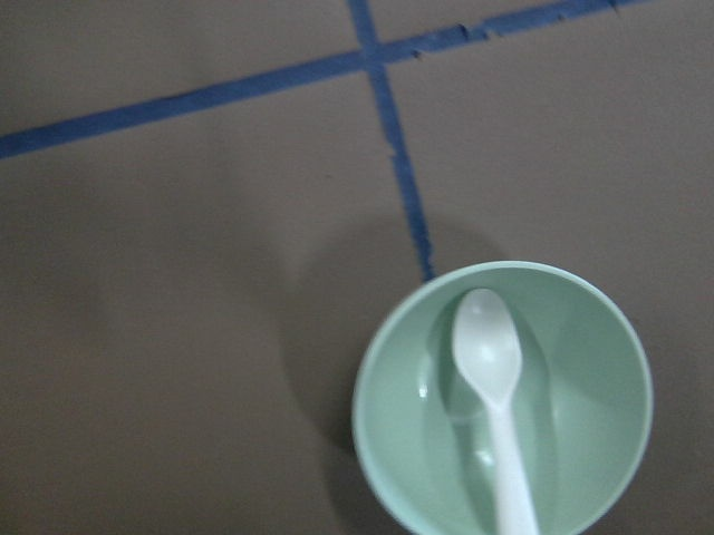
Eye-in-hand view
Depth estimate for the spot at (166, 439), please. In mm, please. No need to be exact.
253
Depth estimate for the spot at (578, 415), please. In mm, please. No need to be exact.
245
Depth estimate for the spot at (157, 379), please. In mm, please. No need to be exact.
249
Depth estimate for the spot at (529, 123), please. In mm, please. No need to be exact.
251
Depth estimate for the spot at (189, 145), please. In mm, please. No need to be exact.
236
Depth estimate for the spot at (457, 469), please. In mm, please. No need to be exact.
254
